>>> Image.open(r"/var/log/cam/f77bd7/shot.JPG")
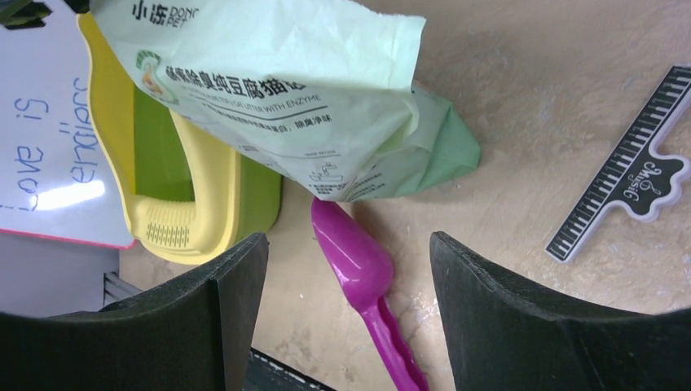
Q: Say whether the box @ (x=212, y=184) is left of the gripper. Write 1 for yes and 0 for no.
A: 1
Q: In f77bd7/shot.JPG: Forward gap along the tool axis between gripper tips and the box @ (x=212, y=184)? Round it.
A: 16 centimeters
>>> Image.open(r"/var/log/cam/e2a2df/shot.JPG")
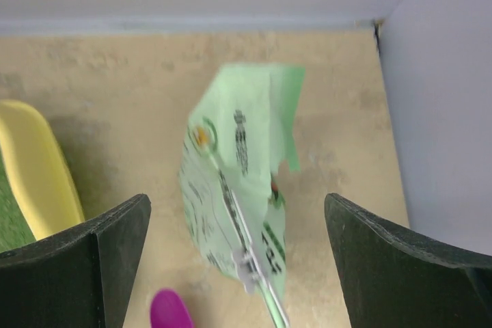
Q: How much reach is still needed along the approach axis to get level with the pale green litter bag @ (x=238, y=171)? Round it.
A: 11 centimeters
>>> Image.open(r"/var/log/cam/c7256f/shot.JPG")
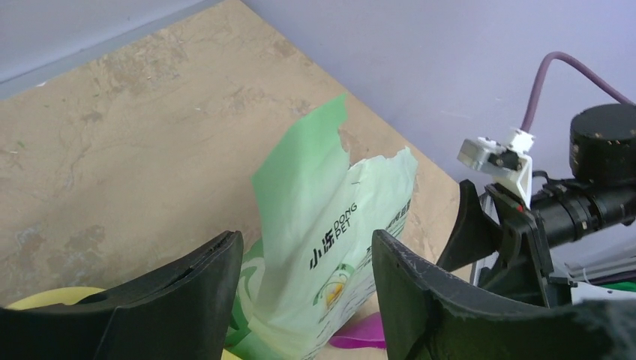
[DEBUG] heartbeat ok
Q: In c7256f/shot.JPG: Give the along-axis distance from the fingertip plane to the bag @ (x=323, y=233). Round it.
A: 4 centimeters
